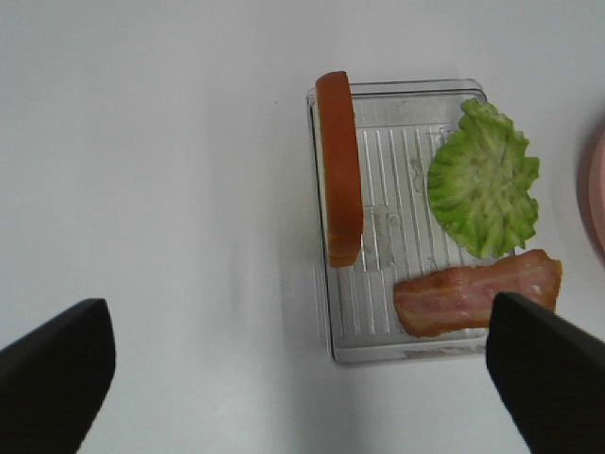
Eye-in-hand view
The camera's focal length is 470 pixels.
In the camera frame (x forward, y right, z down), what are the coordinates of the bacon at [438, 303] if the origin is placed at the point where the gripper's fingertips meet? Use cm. (23.2, 10.4, 4.1)
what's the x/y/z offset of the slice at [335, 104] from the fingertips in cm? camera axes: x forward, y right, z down (13.0, 1.9, -8.6)
